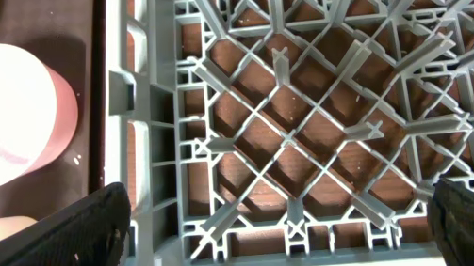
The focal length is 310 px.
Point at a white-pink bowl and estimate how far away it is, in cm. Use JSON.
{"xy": [26, 107], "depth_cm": 29.0}
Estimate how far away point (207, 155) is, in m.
0.265
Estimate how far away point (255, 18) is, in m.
0.292
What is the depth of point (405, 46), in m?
0.281
